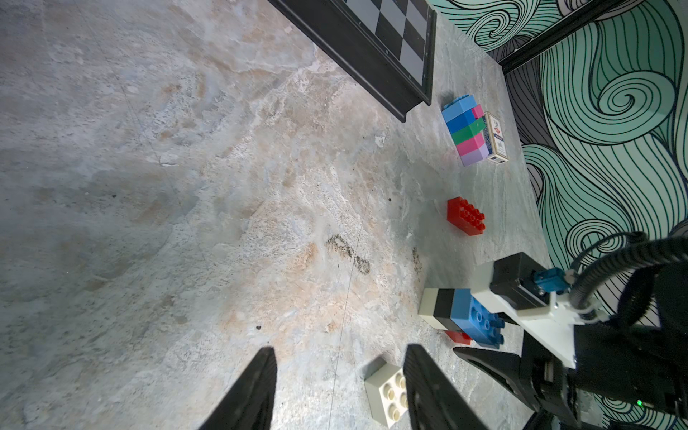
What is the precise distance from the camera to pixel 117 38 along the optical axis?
15.6 centimetres

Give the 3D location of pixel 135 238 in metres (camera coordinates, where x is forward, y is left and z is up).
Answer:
(0.142, 0.120, -0.011)

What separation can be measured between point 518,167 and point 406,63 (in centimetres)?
47.0

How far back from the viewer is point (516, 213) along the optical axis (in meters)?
0.518

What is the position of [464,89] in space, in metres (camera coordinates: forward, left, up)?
(0.490, -0.254, 0.247)

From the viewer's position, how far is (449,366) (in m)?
0.287

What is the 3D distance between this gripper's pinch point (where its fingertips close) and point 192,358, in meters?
0.107

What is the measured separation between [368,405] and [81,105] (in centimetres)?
28.7

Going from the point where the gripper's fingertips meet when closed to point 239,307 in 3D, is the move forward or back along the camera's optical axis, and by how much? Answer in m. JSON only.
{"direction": "forward", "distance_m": 0.072}

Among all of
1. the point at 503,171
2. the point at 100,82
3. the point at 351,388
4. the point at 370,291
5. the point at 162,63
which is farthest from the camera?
the point at 503,171

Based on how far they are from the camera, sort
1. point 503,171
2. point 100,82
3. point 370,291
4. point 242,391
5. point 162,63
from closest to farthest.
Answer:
point 242,391, point 100,82, point 162,63, point 370,291, point 503,171

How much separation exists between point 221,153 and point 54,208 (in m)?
0.092

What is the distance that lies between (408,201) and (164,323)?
0.262 meters

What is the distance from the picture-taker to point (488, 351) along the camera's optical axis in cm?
25.6

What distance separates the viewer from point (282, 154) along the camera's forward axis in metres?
0.211

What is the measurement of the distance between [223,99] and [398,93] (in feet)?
0.685

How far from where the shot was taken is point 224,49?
199mm

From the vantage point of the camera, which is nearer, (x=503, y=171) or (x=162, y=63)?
(x=162, y=63)

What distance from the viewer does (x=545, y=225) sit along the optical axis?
2.153 ft

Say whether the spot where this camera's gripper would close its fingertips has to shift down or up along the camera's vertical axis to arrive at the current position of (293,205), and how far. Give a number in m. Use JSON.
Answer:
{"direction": "up", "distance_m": 0.062}

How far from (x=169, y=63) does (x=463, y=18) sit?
65.1cm

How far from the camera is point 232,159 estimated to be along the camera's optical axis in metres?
0.185

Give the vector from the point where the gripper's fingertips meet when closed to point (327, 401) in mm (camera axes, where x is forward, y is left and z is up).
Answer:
(95, 9, -84)

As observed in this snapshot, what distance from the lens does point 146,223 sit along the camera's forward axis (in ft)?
0.480

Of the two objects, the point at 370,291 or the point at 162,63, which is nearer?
the point at 162,63

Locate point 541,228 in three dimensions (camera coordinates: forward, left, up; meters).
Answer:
(0.606, -0.510, -0.021)
